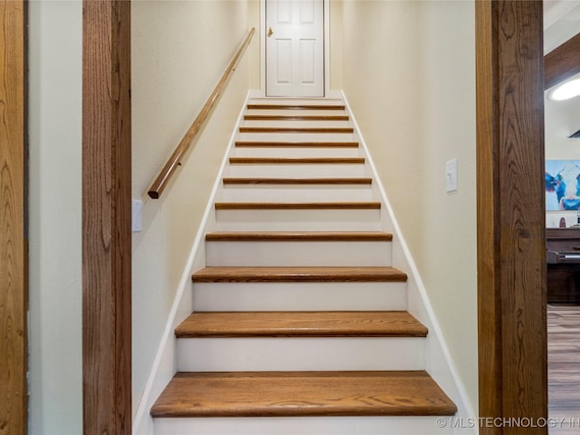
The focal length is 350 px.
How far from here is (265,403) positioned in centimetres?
124

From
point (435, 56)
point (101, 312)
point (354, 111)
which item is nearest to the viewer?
point (101, 312)

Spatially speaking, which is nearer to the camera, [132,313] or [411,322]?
[132,313]

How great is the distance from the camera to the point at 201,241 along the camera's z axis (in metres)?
1.92

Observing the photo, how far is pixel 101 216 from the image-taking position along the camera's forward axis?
39.1 inches

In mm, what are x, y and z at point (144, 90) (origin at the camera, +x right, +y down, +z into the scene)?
(-516, -452, 1254)

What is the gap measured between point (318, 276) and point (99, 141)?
1.10m

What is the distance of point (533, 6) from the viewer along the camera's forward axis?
3.36 ft

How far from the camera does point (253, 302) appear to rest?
1.73 m

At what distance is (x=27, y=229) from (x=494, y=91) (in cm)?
141

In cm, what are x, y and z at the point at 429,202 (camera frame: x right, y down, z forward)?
(61, -7, 151)

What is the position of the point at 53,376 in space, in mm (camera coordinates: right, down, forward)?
(-691, 465, 1040)

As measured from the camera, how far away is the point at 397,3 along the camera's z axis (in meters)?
2.01

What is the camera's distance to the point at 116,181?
3.30 feet

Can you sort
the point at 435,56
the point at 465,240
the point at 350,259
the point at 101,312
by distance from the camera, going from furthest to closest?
the point at 350,259
the point at 435,56
the point at 465,240
the point at 101,312

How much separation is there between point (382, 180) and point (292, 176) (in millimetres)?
716

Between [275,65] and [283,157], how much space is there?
237 centimetres

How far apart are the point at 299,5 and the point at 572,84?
11.9 feet

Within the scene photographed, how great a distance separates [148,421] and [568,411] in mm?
1911

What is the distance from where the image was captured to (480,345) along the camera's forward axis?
108 cm

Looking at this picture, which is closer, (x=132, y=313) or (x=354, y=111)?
(x=132, y=313)

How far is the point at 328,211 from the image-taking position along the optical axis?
7.41 ft

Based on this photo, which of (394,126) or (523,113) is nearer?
(523,113)
